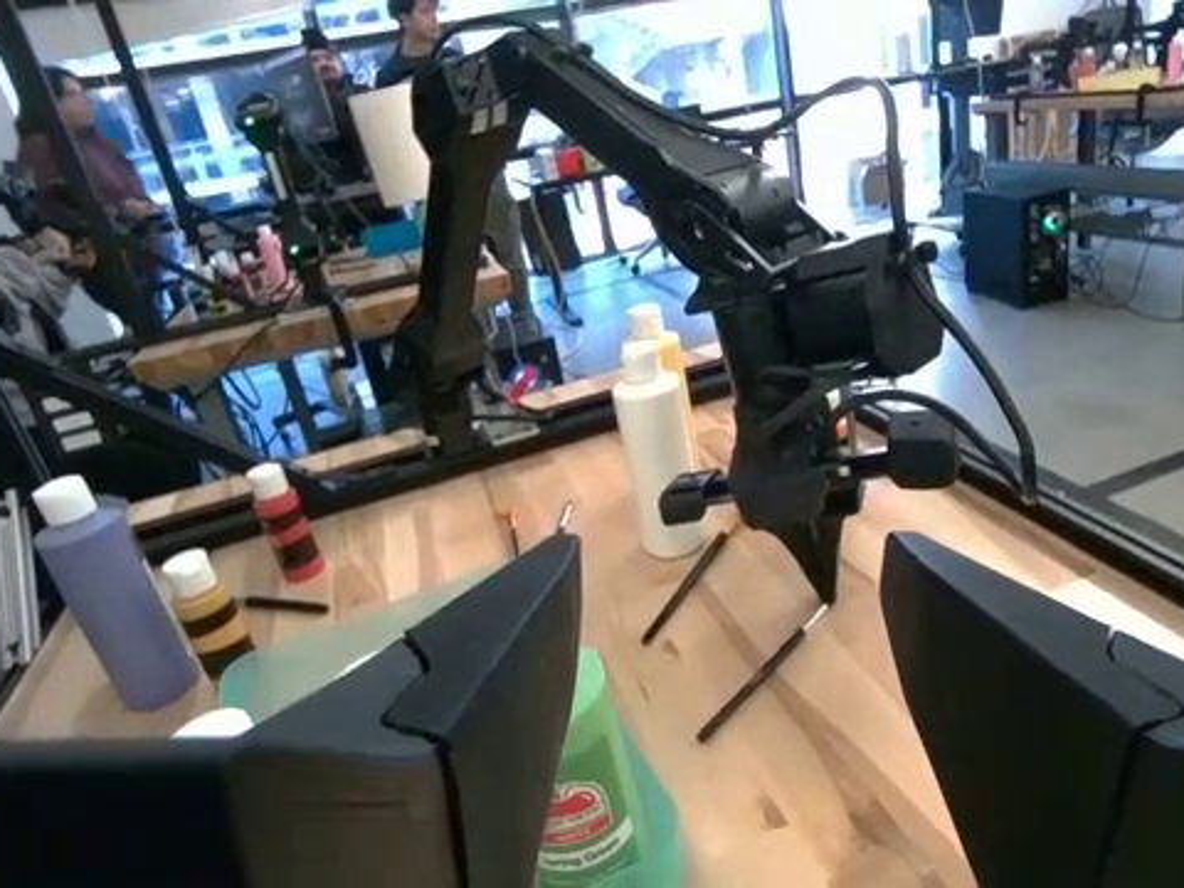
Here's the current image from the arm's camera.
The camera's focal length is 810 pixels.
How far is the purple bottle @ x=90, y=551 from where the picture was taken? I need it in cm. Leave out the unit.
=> 49.7
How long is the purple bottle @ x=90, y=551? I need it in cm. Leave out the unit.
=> 16.8
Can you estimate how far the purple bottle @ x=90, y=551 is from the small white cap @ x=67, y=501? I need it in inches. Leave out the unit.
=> 1.3
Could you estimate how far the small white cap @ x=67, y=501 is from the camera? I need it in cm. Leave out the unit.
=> 49.7
